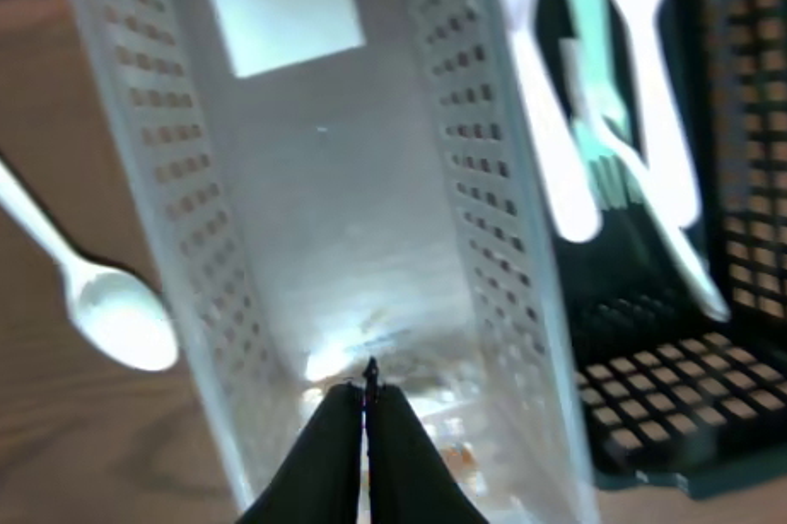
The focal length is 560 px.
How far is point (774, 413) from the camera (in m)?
0.218
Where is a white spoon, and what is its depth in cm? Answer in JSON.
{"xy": [576, 214], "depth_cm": 26.5}
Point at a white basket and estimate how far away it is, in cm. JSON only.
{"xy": [332, 258], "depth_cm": 27.4}
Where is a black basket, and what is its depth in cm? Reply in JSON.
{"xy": [719, 398], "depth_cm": 23.2}
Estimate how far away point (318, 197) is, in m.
0.268
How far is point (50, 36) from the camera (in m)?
0.247
